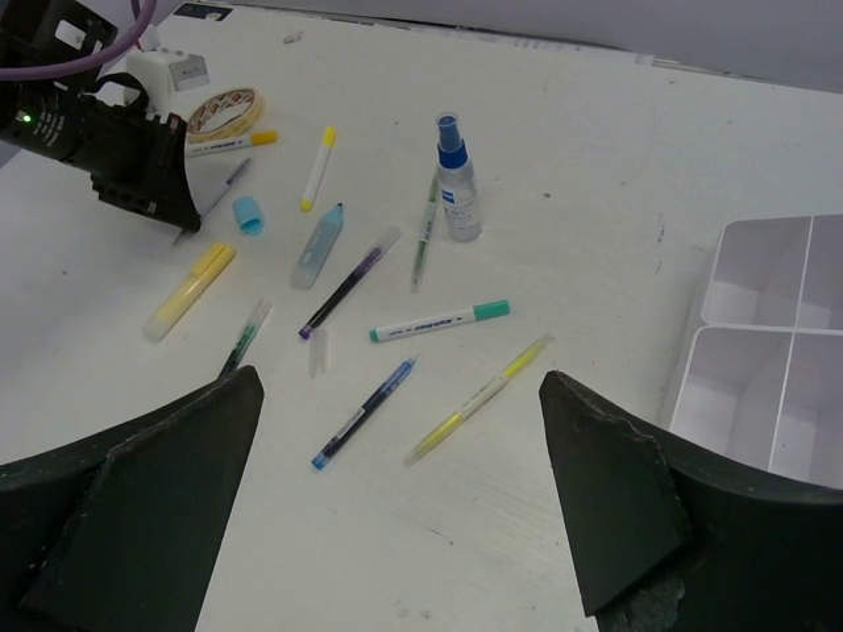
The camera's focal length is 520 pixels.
[request] What lateral offset do the fingertips have to make up to be aligned with the blue pen at pixel (361, 415)?
[reply] left 1.7 inches
[request] how far left-right is the teal-capped marker at pixel (490, 310) relative to the hand
[reply] right 2.5 inches
[request] By how much, and which way, is the yellow-capped marker at pixel (440, 433) off to the side of the gripper?
[reply] right 0.8 inches
[request] Say the depth of the teal-capped marker at pixel (490, 310).
[reply] 17.4 inches
[request] Hey, is the purple pen at pixel (393, 231) within 29 inches of your fingertips right now?
[reply] yes
